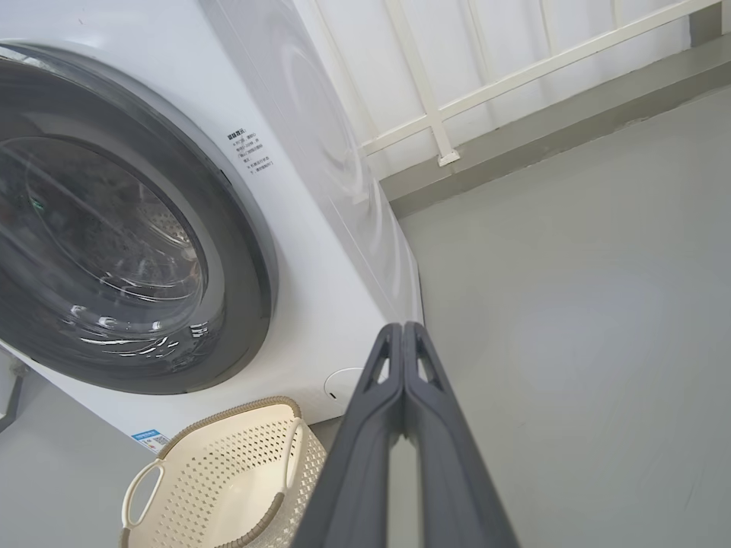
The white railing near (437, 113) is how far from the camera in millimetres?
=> Somewhere near 1059mm.
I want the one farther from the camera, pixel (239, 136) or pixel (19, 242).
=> It's pixel (19, 242).
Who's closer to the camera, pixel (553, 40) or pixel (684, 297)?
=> Pixel (684, 297).
